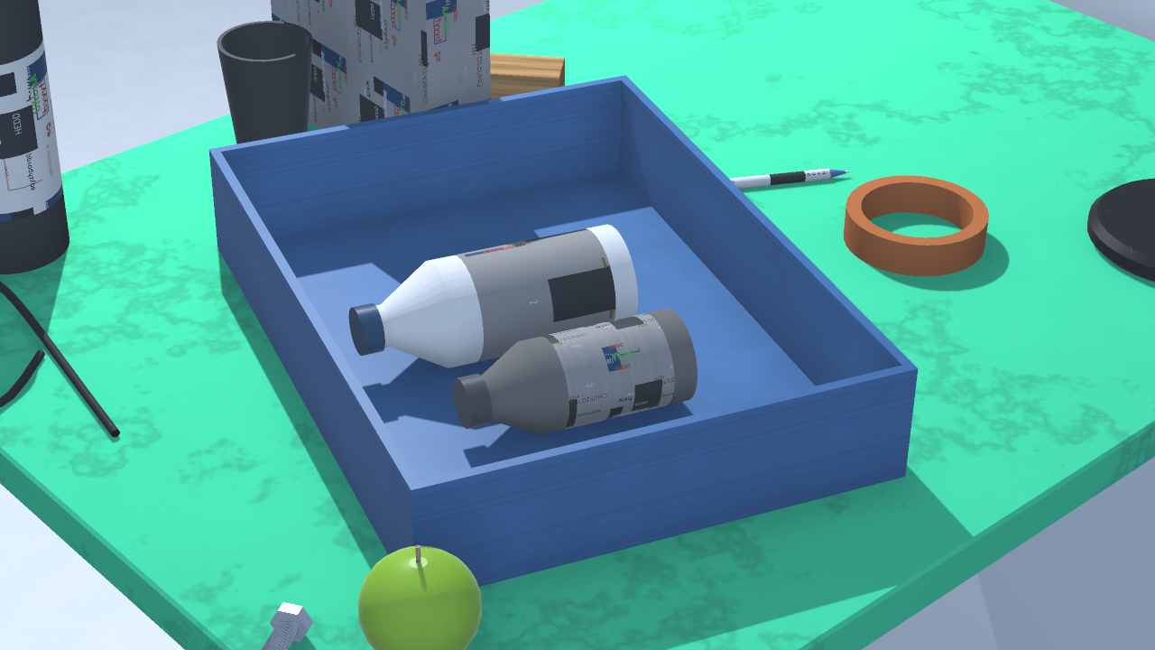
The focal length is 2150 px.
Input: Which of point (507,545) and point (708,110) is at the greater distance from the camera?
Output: point (708,110)
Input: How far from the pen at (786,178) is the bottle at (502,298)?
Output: approximately 0.32 m
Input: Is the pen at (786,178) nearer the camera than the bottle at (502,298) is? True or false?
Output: false
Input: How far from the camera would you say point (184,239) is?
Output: approximately 1.46 m
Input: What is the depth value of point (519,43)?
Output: approximately 1.73 m
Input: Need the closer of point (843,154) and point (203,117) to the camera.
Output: point (843,154)
